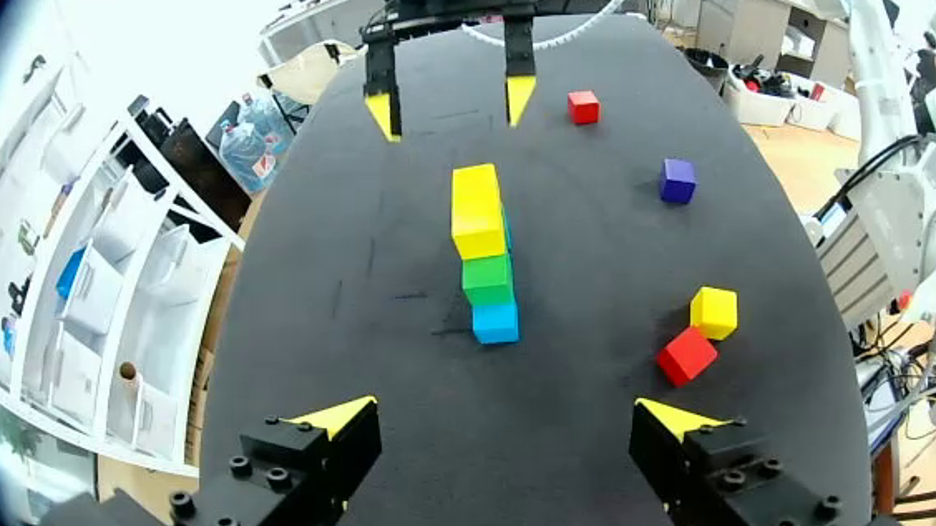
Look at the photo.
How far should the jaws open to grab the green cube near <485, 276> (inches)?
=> The green cube near <485, 276> is roughly 1.3 in across.
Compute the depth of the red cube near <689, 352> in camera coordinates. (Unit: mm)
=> Relative to the camera, the red cube near <689, 352> sits at a depth of 214 mm.
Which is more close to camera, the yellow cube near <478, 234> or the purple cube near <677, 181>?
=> Of the two, the yellow cube near <478, 234> and the purple cube near <677, 181>, the one nearest the camera is the yellow cube.
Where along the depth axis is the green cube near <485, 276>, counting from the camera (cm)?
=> Along the camera's viewing axis, the green cube near <485, 276> is 23.1 cm out.
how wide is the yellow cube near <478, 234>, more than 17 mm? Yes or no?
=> Yes.
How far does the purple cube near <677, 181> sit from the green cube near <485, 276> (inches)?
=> The actual distance between the green cube near <485, 276> and the purple cube near <677, 181> is close to 8.1 in.
